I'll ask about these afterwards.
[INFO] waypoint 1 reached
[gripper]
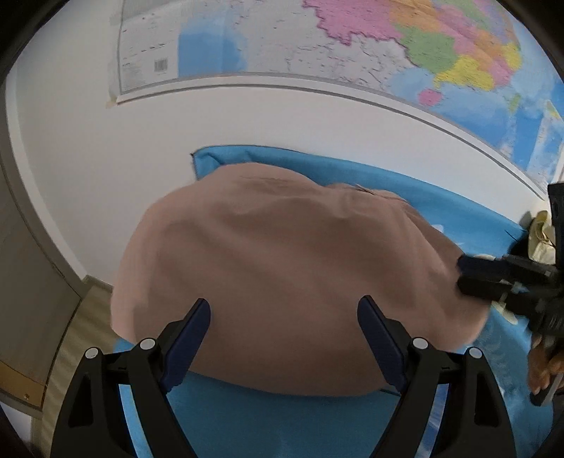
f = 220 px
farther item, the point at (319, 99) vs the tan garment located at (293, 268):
the point at (319, 99)
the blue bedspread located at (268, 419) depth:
11 cm
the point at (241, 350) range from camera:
13 cm
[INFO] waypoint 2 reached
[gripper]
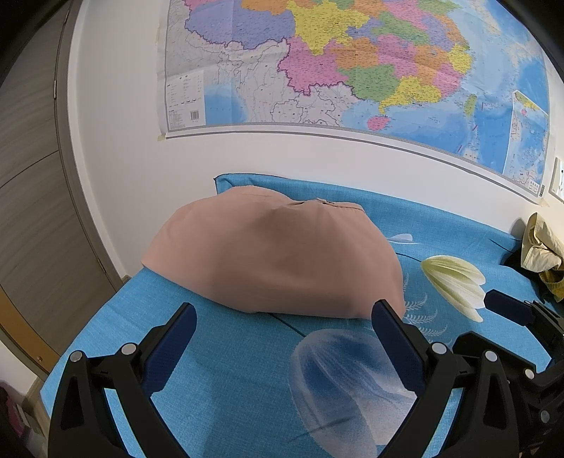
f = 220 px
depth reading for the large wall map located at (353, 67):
27 cm
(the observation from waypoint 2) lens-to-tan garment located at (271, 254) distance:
24 cm
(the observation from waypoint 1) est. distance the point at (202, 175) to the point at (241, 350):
29 cm
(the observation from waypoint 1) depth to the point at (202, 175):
33 cm
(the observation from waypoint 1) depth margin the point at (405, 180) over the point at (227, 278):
14 cm
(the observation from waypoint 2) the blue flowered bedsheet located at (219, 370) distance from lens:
16 cm
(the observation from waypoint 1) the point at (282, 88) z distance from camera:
24 cm
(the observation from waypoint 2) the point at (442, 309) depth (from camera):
21 cm
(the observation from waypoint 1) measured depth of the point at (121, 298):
14 cm
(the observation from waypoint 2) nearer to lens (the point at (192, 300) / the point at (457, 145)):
the point at (192, 300)
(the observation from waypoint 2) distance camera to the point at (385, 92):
27 cm
